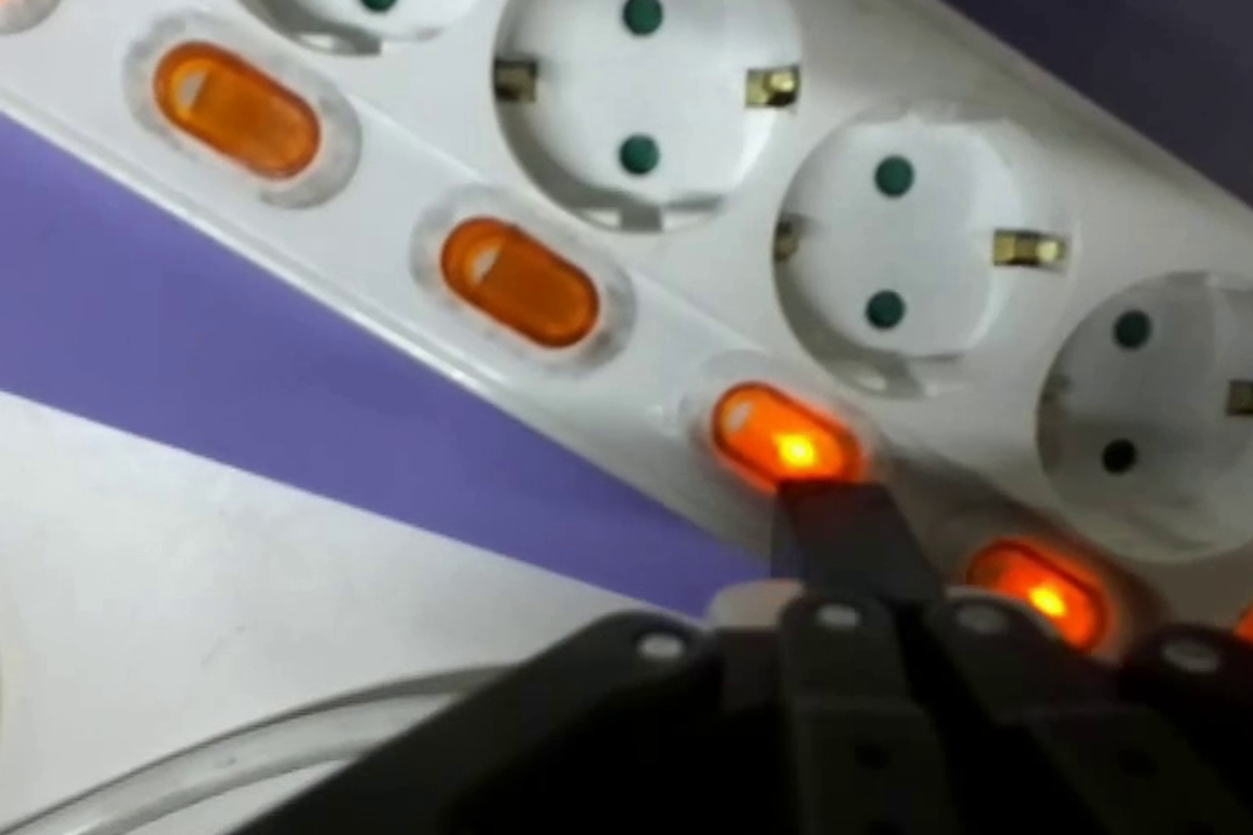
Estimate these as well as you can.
the lit switch, width
(in centimeters) Roughly is fine. Number only.
1
The lit switch, length end to end, in centimeters? Roughly is fine. Number only.
2
How distant is the lit switch near (780,435) from the purple sheet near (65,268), in centimeters? Roughly is fine. Number only.
12
Estimate how far from the lens the lit switch is. (in centimeters) Roughly is fine. Number only.
17
